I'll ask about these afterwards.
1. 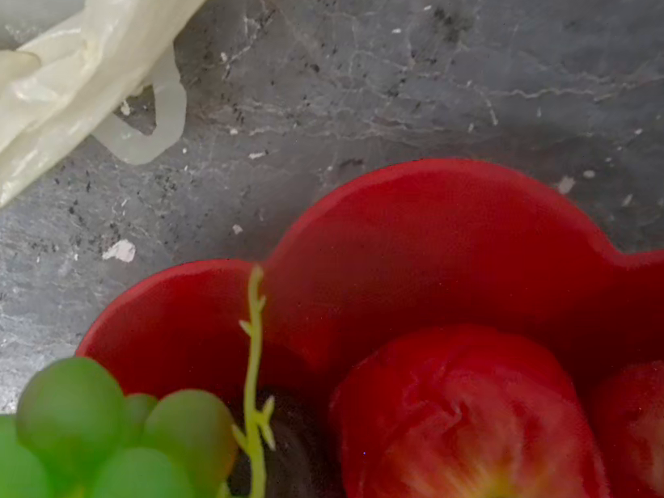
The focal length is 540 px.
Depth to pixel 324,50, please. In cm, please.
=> 20.6 cm
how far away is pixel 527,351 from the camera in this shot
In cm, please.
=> 15.9 cm
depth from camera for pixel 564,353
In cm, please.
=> 18.1 cm
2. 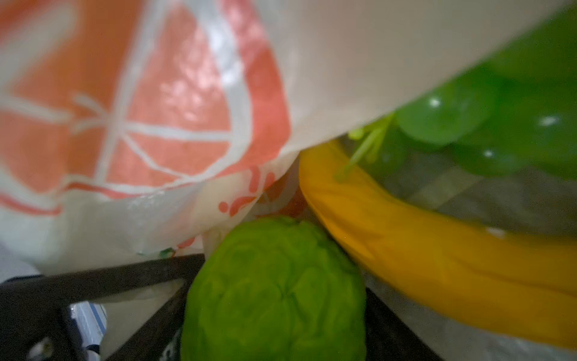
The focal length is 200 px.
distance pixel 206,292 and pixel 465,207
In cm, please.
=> 10.0 cm
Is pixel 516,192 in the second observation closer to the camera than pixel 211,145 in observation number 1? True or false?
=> true
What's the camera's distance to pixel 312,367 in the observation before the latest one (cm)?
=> 19.0 cm
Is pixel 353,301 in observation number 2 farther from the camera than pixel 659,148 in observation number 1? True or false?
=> false
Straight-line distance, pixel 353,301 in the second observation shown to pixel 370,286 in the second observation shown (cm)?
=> 3.0 cm
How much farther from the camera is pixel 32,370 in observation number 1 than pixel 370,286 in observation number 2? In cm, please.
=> 9.5 cm
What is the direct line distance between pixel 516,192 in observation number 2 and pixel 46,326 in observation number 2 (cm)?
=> 16.2 cm
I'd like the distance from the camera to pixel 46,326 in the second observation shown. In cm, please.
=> 6.7 cm
